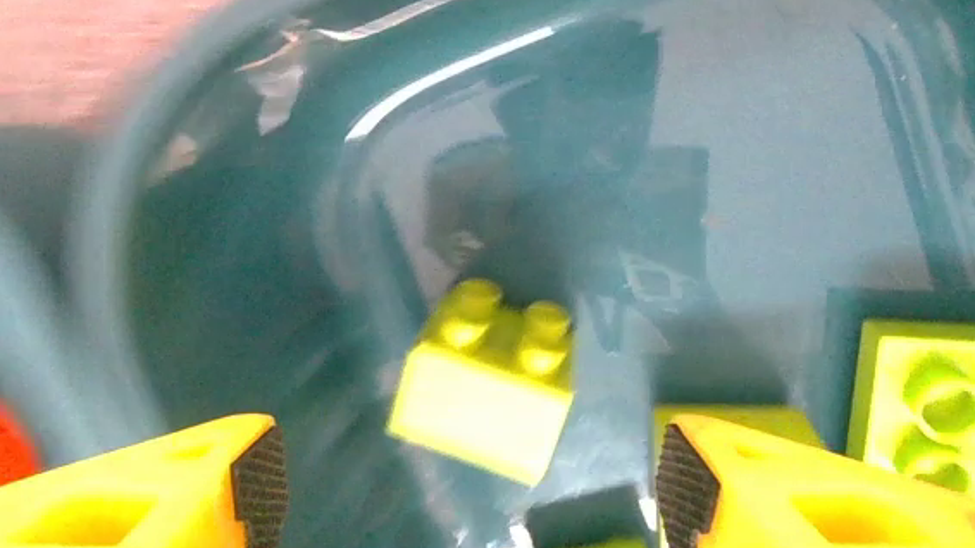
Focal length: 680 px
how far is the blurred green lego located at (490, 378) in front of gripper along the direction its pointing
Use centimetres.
3.1 cm

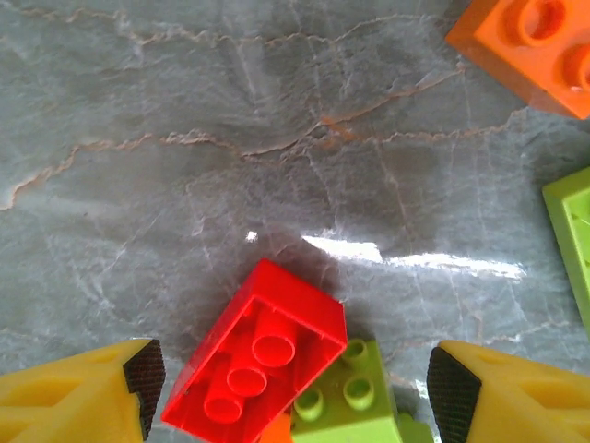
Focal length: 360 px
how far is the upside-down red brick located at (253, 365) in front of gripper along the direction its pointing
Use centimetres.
1.0 cm

